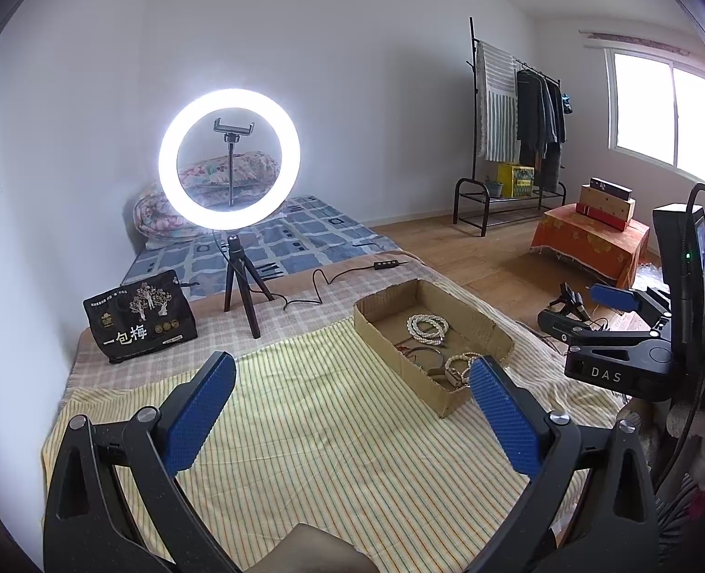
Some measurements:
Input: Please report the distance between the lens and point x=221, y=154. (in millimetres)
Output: Somewhere near 1403 millimetres.
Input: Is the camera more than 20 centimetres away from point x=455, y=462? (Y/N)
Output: Y
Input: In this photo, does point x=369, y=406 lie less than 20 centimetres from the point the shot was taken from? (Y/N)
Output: N
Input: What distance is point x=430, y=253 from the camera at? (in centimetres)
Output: Estimated at 165.0 centimetres.
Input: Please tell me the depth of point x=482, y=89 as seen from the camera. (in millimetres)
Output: Roughly 1493 millimetres from the viewpoint.
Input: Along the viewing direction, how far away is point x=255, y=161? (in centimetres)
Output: I'd estimate 110.5 centimetres.
